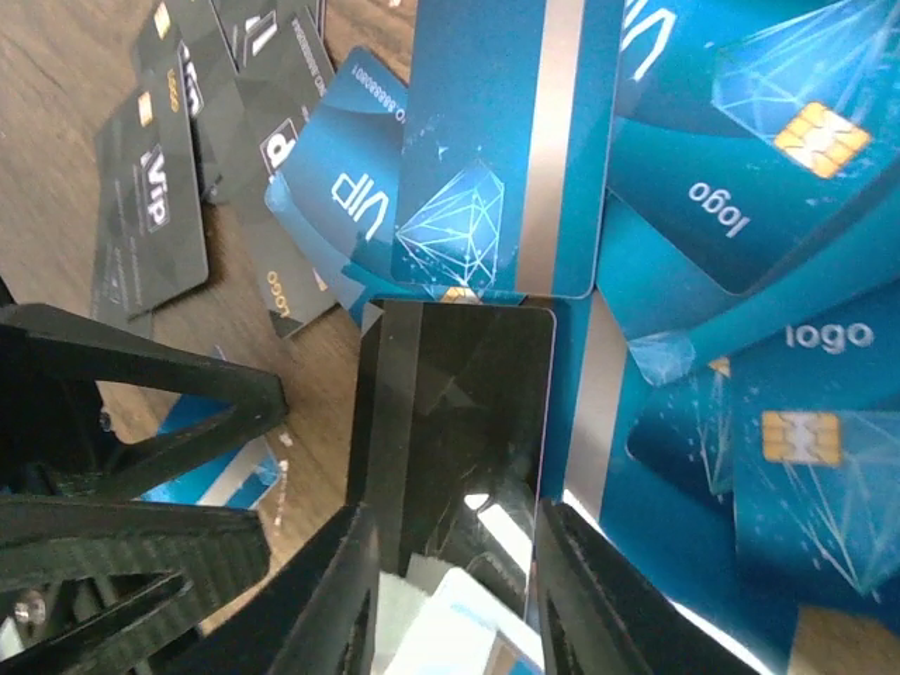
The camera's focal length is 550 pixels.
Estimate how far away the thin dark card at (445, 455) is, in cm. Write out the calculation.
True span: about 5.9 cm
Endpoints: (435, 556), (461, 306)
Apparent span = sqrt((461 - 435)^2 + (556 - 306)^2) = 251 px
Distance from the camera = focal length * true span / apparent span = 550 * 5.9 / 251 = 12.9 cm
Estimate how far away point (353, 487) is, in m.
0.143
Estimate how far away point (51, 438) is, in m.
0.155
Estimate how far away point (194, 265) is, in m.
0.191
